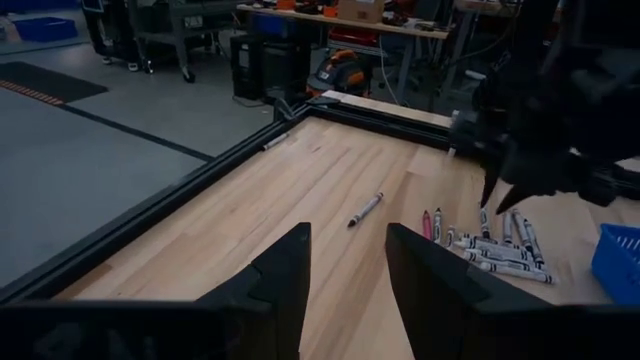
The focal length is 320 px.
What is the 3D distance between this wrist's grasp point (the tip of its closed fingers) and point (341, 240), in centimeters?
30.0

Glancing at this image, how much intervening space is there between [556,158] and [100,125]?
9.378 ft

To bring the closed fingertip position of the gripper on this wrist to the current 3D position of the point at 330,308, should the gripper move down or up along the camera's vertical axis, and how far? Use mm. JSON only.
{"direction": "down", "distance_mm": 106}

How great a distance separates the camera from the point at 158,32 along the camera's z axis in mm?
3349

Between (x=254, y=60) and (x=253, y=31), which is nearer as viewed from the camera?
(x=254, y=60)

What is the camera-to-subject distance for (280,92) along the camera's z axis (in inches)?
116.18

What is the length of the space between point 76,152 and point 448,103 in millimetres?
3047

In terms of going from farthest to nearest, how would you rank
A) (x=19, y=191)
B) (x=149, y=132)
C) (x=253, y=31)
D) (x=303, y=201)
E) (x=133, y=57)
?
(x=133, y=57)
(x=253, y=31)
(x=149, y=132)
(x=19, y=191)
(x=303, y=201)

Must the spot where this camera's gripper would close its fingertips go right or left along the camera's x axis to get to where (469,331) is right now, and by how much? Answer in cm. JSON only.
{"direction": "right", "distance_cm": 1.7}

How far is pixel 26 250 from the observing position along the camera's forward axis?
139.7cm

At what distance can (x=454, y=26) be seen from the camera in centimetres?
272.9

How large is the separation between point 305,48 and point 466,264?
10.461 ft

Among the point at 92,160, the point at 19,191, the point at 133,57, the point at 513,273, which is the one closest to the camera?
the point at 513,273

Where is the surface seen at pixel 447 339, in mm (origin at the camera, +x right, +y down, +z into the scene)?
(26, 33, 67)

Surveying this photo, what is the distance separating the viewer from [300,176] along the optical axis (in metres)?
0.52

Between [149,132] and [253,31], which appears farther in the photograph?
[253,31]

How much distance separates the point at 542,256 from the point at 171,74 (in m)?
3.87

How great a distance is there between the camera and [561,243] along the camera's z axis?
42.9cm

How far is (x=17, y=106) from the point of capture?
258.3 centimetres

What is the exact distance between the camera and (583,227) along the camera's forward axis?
46.1 centimetres

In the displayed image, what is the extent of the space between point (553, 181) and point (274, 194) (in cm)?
33.8

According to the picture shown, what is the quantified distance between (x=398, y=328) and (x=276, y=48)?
2.81 metres

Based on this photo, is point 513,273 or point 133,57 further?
point 133,57

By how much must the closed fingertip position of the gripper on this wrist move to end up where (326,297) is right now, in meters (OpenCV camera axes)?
(-0.005, 0.099, 0.224)

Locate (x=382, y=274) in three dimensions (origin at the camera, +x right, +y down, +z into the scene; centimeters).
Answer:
(6.8, 10.3, 36.5)

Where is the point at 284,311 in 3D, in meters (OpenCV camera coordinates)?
(-0.007, 0.025, 0.063)

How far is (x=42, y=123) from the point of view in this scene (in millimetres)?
2375
